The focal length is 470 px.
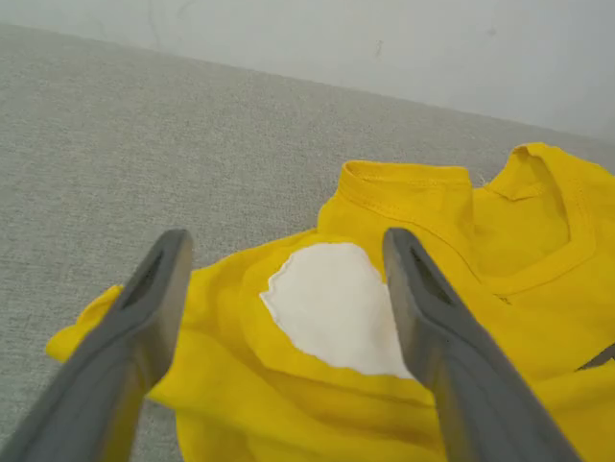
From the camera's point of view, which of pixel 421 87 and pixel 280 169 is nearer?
pixel 280 169

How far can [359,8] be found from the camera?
52.5cm

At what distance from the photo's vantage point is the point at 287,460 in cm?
15.4

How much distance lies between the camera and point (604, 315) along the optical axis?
0.215m

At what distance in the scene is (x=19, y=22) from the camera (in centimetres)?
52.2

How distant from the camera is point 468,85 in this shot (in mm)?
596

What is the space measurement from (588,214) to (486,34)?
1.273 ft

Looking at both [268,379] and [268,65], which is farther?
[268,65]

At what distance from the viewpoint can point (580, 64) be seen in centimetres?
58.0

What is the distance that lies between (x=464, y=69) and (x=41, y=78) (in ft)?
1.566

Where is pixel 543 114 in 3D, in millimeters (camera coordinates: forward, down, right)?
(629, -157, 319)

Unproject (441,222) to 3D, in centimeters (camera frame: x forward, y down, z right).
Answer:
(23.3, -0.4, 6.5)

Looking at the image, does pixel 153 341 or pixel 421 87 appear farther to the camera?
pixel 421 87

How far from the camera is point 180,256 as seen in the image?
0.096 meters

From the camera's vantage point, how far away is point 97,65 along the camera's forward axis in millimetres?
342

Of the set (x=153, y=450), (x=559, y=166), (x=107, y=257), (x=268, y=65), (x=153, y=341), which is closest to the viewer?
(x=153, y=341)

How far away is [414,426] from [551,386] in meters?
0.056

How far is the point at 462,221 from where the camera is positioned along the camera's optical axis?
0.238 meters

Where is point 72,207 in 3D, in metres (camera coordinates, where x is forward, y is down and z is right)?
(0.220, -0.011, -0.109)

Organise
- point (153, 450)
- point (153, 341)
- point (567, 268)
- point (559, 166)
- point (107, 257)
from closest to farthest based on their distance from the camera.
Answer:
point (153, 341) < point (153, 450) < point (107, 257) < point (567, 268) < point (559, 166)

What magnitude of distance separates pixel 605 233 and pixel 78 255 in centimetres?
25.1

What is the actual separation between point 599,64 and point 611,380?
54.6cm
